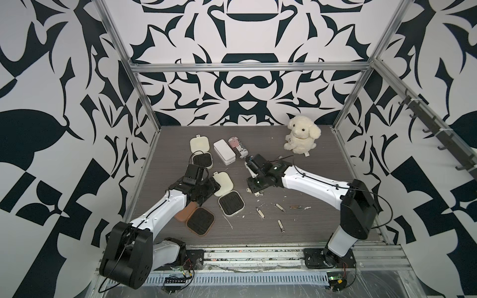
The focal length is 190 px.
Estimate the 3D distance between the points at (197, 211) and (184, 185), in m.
0.289
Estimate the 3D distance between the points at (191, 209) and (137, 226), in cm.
44.6
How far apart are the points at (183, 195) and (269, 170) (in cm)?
28.7
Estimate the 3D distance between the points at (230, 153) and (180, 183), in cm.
42.9
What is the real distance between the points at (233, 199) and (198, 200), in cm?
19.1
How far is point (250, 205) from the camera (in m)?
0.904
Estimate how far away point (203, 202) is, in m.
0.814
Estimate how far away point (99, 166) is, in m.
0.766
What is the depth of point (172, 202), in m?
0.556
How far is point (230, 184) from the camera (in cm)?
95.2
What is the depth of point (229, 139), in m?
1.126
